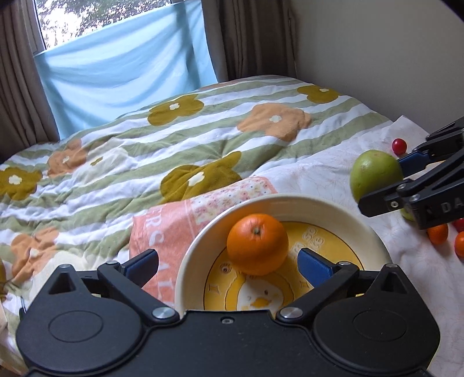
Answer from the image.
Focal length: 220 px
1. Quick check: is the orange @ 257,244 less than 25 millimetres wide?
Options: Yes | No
No
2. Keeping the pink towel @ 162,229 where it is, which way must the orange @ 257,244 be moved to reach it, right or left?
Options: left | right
left
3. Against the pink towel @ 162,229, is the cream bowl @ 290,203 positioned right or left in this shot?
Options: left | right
right
